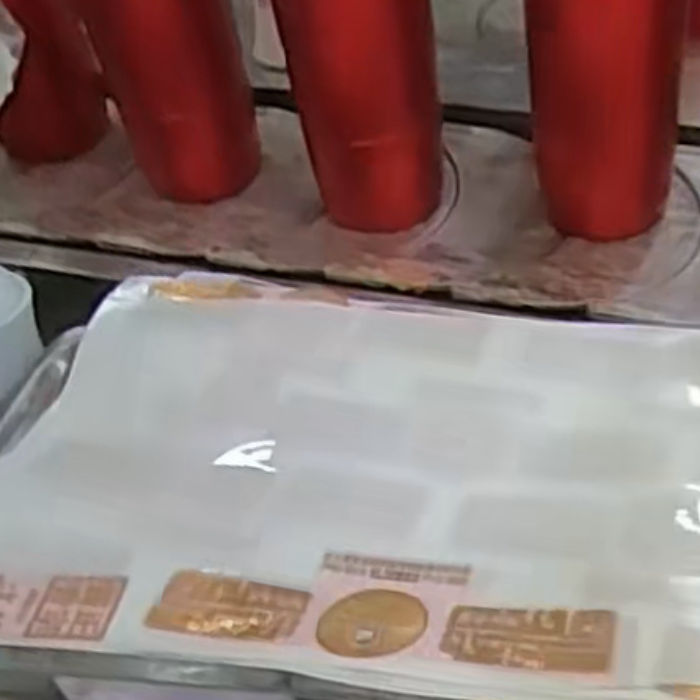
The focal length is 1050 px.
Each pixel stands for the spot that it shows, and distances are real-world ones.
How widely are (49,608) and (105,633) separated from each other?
3.0 centimetres

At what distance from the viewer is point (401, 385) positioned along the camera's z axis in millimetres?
476

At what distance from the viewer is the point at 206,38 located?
65.6 centimetres

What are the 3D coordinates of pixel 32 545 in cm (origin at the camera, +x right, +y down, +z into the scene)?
(-12.9, 8.0, 44.3)

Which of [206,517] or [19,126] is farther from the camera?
[19,126]

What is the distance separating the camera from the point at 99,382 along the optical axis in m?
0.516

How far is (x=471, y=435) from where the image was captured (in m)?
0.452

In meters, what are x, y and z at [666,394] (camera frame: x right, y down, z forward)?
(0.135, 0.019, 0.440)

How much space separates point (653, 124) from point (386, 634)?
34.1 centimetres

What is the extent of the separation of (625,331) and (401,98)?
20.9 centimetres

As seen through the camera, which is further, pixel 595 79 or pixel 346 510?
pixel 595 79

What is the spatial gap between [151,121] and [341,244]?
0.446ft

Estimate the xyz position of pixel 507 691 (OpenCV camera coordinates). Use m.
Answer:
(0.053, 0.115, 0.343)

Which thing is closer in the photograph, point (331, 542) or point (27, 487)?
point (331, 542)

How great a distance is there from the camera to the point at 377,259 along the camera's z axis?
24.25 inches

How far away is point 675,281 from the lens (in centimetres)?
57.0

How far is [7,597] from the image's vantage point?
42.5 cm

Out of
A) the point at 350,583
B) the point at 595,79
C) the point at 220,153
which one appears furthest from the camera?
the point at 220,153

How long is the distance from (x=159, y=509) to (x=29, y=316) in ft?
0.490

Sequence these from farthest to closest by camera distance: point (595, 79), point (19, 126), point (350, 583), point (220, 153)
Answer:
point (19, 126) > point (220, 153) > point (595, 79) > point (350, 583)

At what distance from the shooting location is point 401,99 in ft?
1.988

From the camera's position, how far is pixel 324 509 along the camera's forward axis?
43.7 cm

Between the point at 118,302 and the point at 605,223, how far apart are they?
0.270m
